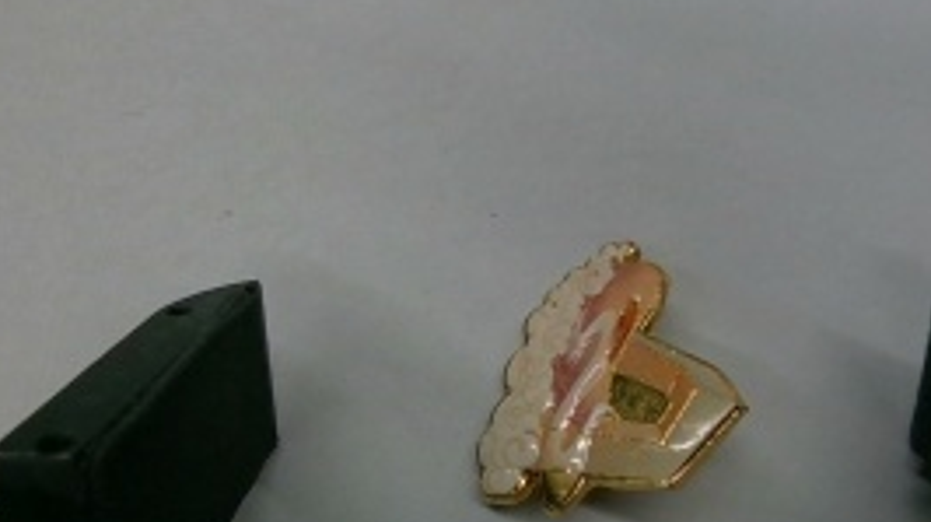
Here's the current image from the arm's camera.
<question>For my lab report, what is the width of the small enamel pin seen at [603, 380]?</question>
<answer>The width of the small enamel pin seen at [603, 380] is 1.2 in.</answer>
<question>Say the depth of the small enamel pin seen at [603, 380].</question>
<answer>The distance from the camera to the small enamel pin seen at [603, 380] is 3.7 in.</answer>
